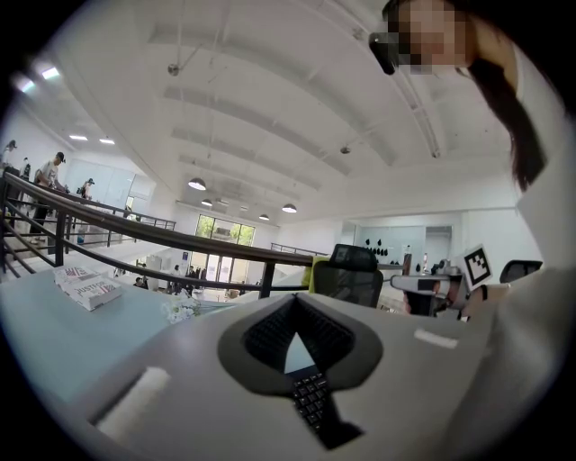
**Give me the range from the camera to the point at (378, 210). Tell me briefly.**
Estimated at 3.21 m.

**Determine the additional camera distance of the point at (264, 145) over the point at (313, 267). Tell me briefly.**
by 2.56 m

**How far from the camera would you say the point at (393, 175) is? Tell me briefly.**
Depth: 2.96 m.

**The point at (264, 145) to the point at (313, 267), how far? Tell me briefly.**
~3.79 m

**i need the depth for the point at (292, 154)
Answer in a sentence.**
Its depth is about 3.67 m.

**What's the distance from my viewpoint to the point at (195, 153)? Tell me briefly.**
Maybe 3.53 m.

